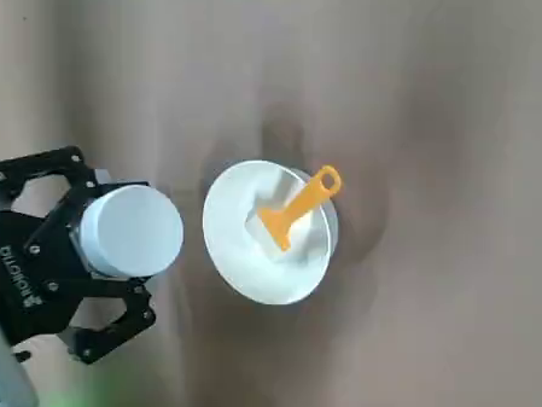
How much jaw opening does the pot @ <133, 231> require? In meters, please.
0.059 m
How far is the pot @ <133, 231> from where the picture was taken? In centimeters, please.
26.8 cm
